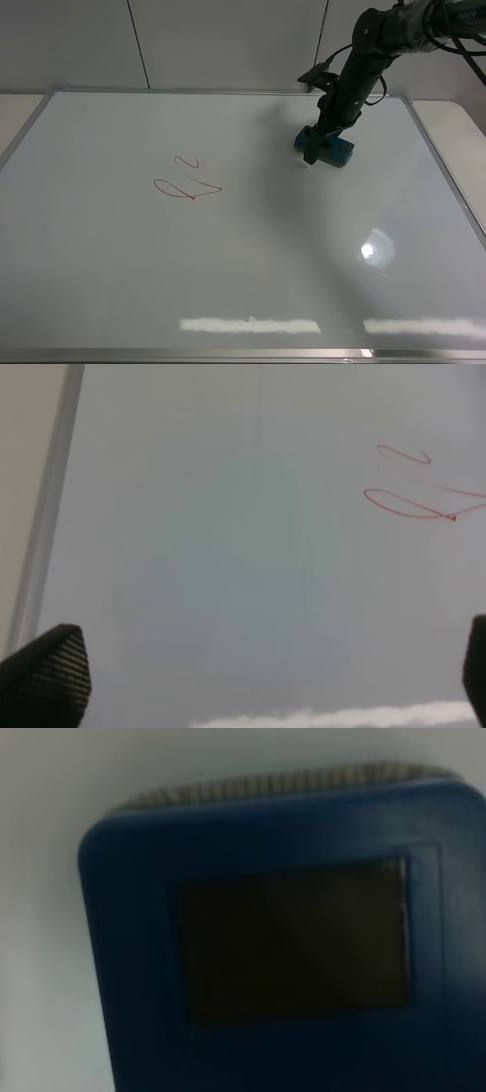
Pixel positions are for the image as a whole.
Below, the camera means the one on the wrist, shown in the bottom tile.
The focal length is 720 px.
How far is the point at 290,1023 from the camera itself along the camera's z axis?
0.10 m

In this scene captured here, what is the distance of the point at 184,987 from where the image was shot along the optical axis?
0.319 ft

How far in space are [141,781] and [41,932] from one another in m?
0.03

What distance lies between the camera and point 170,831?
0.306 ft

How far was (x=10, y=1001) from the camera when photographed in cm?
11.8

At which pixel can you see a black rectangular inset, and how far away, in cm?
[288, 937], 9.5 cm

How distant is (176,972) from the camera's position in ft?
0.32

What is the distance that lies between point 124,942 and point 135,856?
1.2cm

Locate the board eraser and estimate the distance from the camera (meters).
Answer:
[296,1003], 0.097 meters

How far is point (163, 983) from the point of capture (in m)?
0.10

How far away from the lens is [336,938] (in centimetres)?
9.5

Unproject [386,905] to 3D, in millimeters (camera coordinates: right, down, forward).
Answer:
(19, -1, 94)

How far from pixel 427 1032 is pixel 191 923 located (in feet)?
0.11

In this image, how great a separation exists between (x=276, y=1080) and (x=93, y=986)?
0.118 ft

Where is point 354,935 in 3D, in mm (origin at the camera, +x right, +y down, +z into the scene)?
(15, 3, 95)

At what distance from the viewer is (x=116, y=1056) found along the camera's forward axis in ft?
0.33
